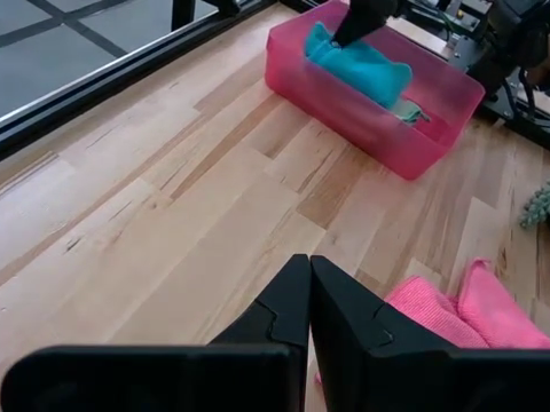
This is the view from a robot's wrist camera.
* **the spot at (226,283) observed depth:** 0.311 m
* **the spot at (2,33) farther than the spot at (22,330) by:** 1.466 m
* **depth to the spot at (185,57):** 0.480 m
